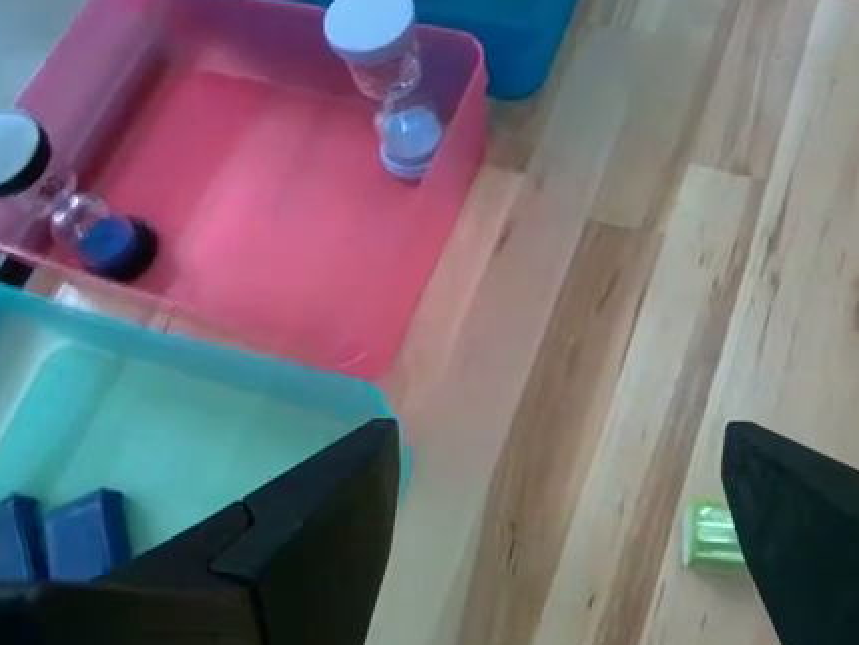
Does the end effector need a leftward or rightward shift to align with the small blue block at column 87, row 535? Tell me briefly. Left, no doubt.
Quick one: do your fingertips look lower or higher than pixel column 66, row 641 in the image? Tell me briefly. The fingertips are higher in the image.
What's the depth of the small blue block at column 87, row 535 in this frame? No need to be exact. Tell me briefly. Depth: 32cm.
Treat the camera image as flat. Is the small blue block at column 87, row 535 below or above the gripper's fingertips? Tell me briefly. In the camera image, the small blue block at column 87, row 535 is below the gripper's fingertips.
